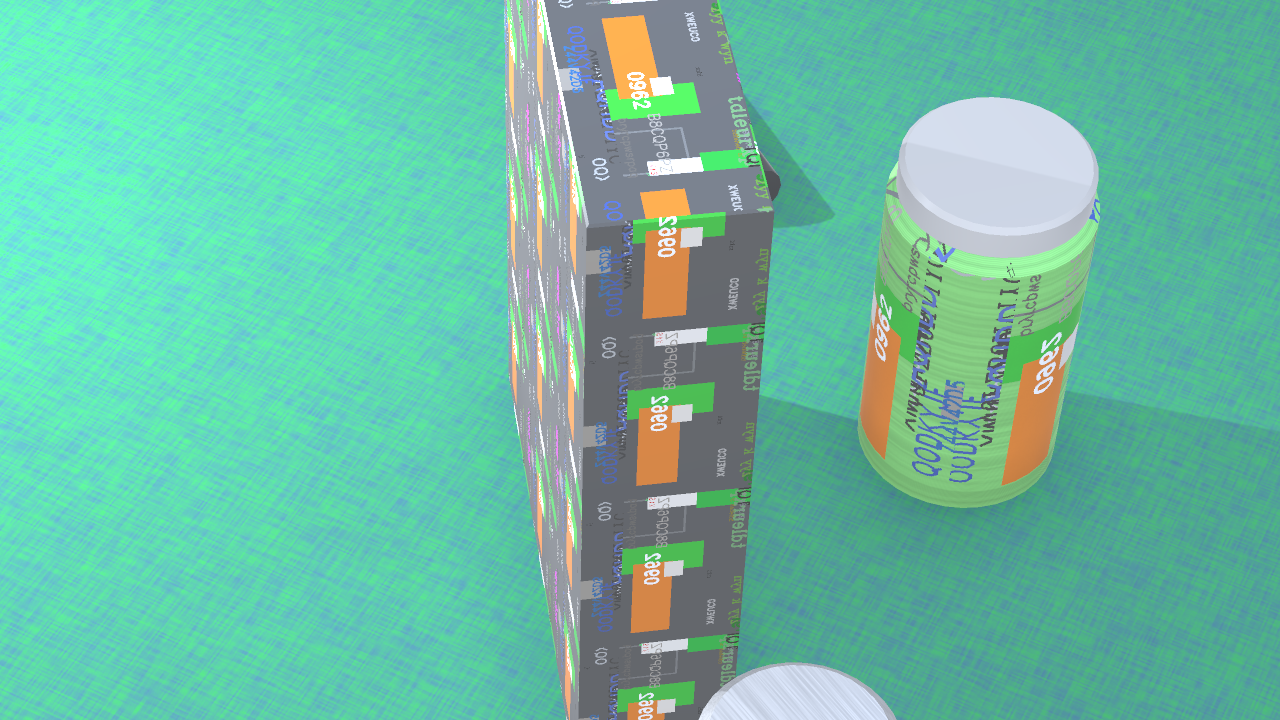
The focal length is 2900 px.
Input: Is the gap between the camera and the jar located at 977,300 smaller than 82 inches? True or false?
Output: true
Input: Estimate the camera's range to pixel 994,108. [inches] Round it.
Output: roughly 41 inches
Input: For this image, determine the depth of pixel 1198,497. [inches] Round it.
Output: roughly 44 inches
Input: Which has the lower depth value, pixel 617,355 or pixel 1035,431?
Output: pixel 617,355
